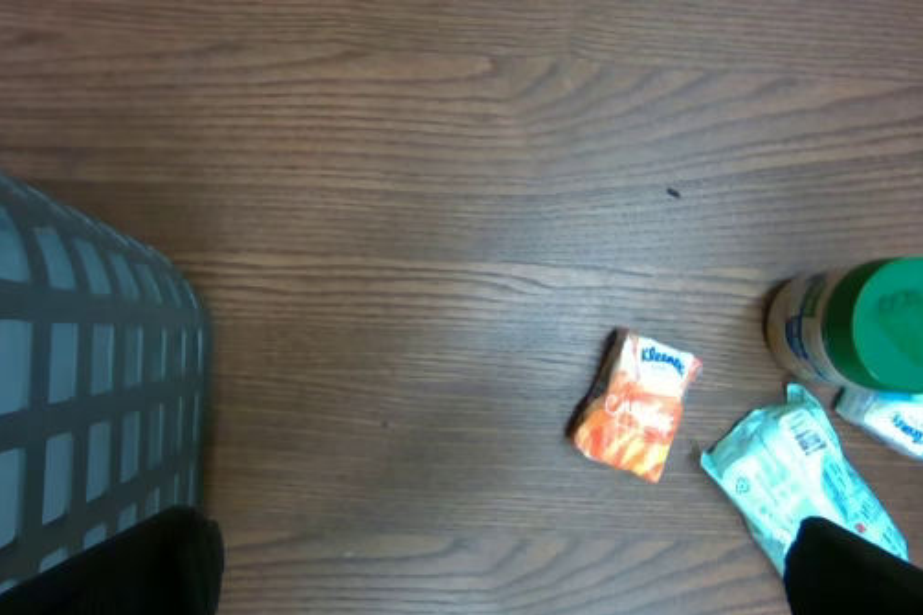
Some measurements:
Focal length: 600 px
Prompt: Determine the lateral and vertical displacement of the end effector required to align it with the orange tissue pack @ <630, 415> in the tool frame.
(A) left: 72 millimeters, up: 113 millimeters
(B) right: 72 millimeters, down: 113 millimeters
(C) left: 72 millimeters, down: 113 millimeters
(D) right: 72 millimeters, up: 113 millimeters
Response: (B) right: 72 millimeters, down: 113 millimeters

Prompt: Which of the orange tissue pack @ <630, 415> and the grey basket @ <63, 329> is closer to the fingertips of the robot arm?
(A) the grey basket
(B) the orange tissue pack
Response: (A) the grey basket

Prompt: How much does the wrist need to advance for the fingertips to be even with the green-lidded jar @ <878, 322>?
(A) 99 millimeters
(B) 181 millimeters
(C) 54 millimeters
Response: (B) 181 millimeters

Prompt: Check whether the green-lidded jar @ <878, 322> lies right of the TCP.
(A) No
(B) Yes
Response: (B) Yes

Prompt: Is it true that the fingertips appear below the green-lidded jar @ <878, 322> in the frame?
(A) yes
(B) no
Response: (A) yes

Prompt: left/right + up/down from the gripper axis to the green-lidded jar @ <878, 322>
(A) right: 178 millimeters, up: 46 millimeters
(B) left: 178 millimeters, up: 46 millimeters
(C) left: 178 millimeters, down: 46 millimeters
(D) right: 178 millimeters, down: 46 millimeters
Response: (D) right: 178 millimeters, down: 46 millimeters

